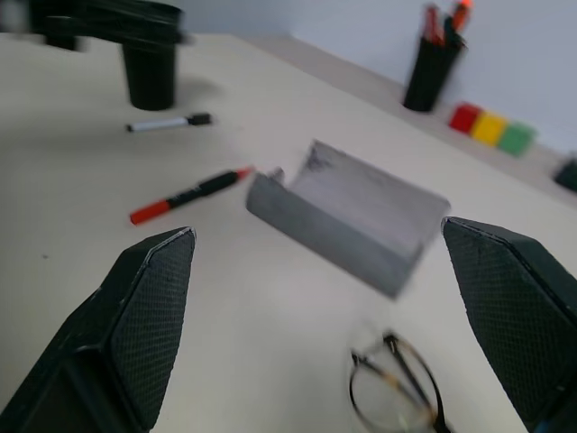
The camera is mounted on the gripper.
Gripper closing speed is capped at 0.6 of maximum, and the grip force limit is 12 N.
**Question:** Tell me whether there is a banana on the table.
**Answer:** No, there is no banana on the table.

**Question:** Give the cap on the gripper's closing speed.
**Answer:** 0.6 of maximum

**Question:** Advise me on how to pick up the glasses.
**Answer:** Grip the frame gently, avoiding the lenses.

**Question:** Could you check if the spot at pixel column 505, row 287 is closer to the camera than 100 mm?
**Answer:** Yes.

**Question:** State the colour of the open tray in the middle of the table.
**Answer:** The tray is grey.

